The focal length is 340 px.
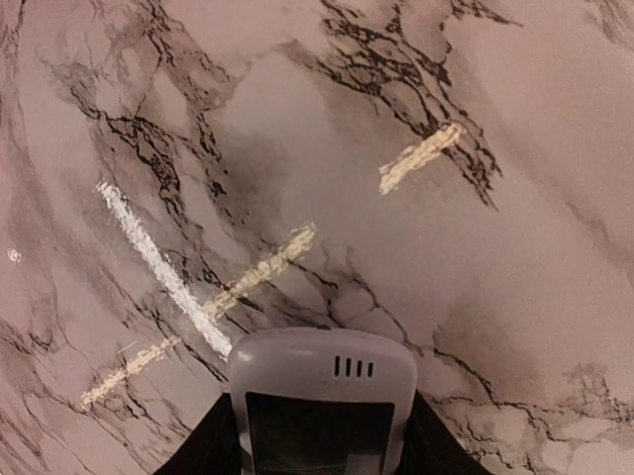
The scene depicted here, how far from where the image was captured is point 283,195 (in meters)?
0.093

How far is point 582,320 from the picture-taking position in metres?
0.088

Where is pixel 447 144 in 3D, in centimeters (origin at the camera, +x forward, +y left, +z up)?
(8.6, -3.8, 2.5)

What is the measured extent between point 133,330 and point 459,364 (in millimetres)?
109

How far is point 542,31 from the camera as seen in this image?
77mm

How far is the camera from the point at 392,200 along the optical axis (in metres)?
0.090

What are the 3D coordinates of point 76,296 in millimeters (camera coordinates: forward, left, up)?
(107, 88, -23)

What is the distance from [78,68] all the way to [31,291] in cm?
9.3

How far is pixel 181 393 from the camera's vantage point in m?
0.107

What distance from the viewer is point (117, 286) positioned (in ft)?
0.341

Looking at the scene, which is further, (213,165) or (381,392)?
(213,165)

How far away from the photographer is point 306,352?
7.3 centimetres

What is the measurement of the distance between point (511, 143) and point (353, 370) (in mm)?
75

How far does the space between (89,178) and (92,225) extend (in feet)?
0.053

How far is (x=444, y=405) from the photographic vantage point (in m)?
0.097

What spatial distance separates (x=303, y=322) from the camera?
0.098 m

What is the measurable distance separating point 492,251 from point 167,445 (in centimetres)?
13.9

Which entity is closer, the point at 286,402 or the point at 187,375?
the point at 286,402

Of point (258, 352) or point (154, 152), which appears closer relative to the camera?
point (258, 352)

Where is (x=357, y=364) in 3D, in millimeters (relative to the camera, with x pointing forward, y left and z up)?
(72, -11, -29)

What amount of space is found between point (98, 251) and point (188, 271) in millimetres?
37
